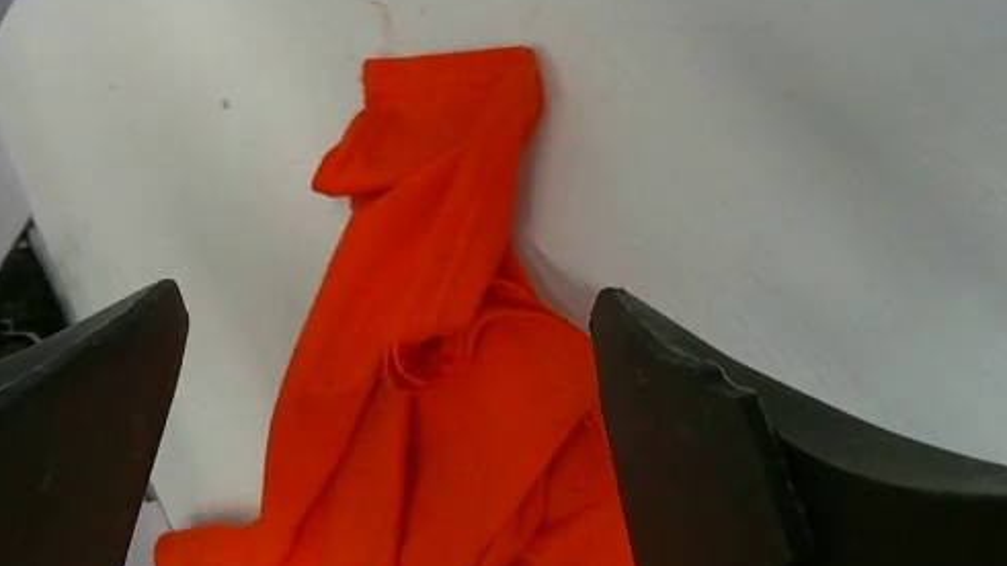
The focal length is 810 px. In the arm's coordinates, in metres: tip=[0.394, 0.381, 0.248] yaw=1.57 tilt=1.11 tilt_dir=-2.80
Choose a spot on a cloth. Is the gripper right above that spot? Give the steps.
Cloth: pixel (435, 548)
Spot straight below the gripper: (702, 307)
Gap right in the image ≈ -0.119 m
Gap up in the image ≈ -0.113 m
Image right, in the arm's axes = (cos(yaw), sin(yaw)) = (cos(1.57), sin(1.57)) = (0.001, 1.000)
Image up, in the arm's axes = (-sin(yaw), cos(yaw)) = (-1.000, 0.001)
Move = gap right * image right + gap up * image up = -0.119 * (0.001, 1.000) + (-0.113) * (-1.000, 0.001) = (0.113, -0.119) m
Goal = tip + move = (0.394, 0.381) + (0.113, -0.119) = (0.507, 0.262) m
Distance to move = sqrt(0.113^2 + (-0.119)^2) = 0.164 m
Lined up (within 0.02 m)? 0.164 >= 0.02, so no
